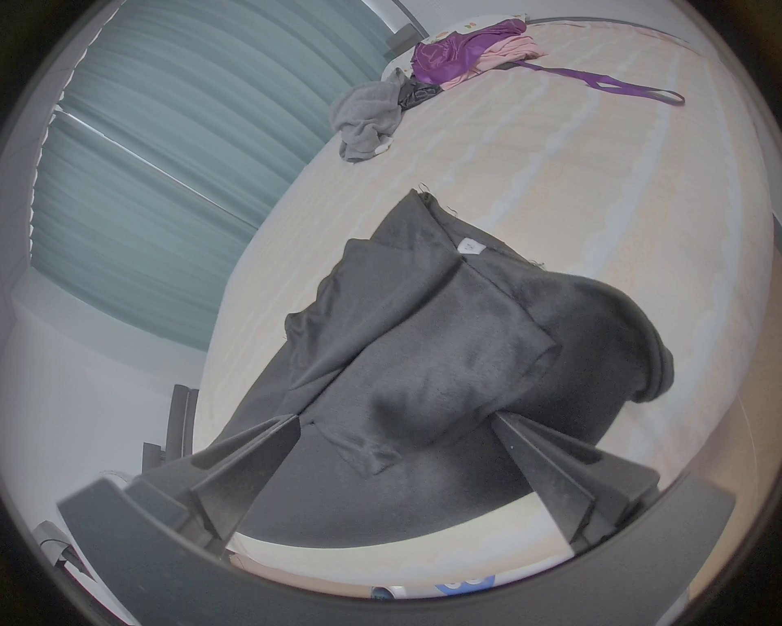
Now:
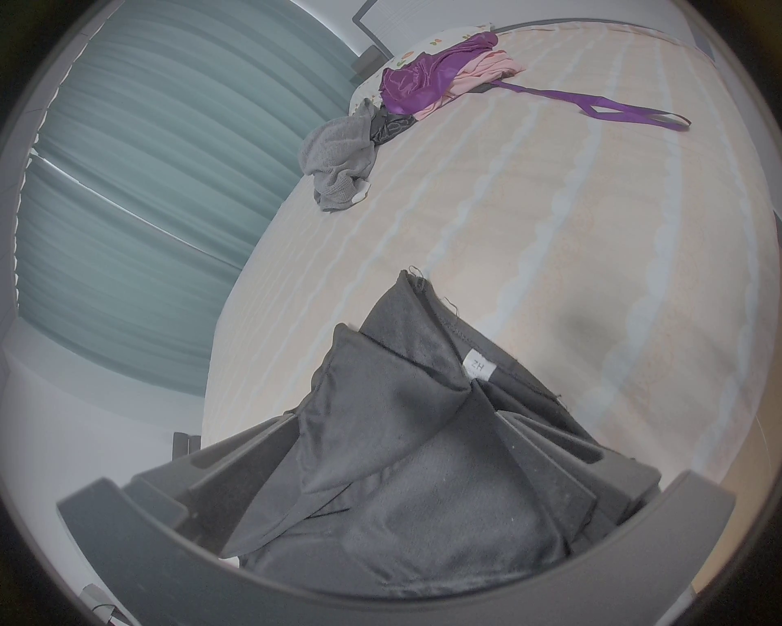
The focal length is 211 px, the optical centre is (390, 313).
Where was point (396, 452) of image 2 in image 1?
[387, 325]
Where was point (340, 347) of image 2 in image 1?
[348, 256]
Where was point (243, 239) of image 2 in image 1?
[262, 200]
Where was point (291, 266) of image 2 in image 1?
[310, 211]
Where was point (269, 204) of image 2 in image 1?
[291, 167]
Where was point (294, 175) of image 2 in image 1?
[319, 140]
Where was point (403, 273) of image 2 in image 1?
[413, 191]
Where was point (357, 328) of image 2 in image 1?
[366, 238]
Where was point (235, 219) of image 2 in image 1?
[257, 179]
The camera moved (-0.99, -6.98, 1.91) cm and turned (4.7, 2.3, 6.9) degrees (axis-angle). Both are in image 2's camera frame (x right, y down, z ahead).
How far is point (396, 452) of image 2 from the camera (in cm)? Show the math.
Match in image 1: (387, 325)
Lens distortion: too large to triangulate
Estimated depth ≈ 12.1 cm
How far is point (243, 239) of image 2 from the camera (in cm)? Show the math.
Match in image 1: (262, 200)
Lens distortion: too large to triangulate
Estimated depth ≈ 129.4 cm
